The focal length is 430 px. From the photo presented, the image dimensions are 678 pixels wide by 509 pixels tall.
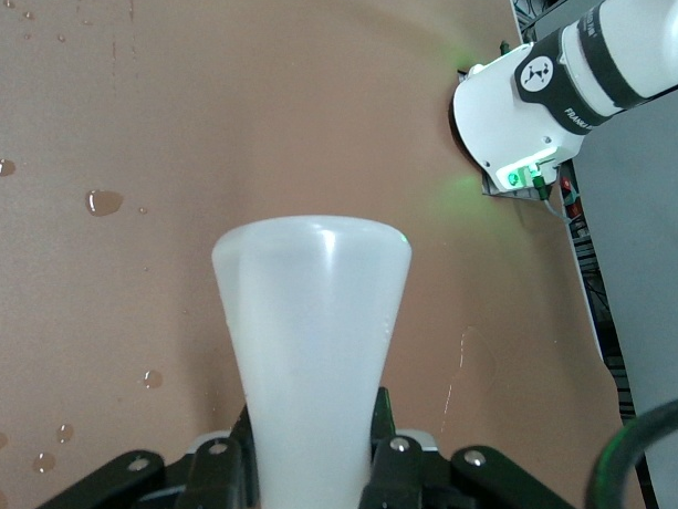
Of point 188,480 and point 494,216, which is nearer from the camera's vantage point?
point 188,480

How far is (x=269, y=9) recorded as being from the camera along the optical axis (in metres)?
0.429

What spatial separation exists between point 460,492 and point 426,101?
510 millimetres

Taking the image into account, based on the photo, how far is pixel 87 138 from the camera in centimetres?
30.3

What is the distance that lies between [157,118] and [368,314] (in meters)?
0.282

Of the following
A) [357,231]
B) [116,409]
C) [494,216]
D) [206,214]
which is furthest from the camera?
[494,216]

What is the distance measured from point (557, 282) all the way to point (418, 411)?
33.2cm

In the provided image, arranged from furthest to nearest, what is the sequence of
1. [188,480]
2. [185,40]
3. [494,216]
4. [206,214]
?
1. [494,216]
2. [185,40]
3. [206,214]
4. [188,480]

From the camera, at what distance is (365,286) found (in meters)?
0.132

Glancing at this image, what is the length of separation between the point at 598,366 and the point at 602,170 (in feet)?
2.549

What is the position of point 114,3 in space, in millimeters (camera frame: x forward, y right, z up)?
(338, -178, 198)

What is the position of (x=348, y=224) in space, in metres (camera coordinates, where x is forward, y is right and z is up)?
(0.130, 0.003, 0.009)

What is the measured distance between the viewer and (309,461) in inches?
4.93

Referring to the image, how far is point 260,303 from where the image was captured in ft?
0.427

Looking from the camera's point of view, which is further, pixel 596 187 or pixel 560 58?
pixel 596 187

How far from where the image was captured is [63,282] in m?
0.275

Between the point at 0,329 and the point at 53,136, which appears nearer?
the point at 0,329

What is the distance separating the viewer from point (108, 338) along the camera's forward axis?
281mm

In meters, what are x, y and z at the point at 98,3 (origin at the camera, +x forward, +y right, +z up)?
(0.331, -0.186, 0.194)

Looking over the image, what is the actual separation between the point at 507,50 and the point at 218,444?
0.745 m

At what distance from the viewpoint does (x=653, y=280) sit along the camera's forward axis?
1080 millimetres

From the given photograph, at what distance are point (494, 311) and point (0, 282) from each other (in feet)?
1.541

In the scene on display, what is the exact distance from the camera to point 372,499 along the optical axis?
8.8 centimetres
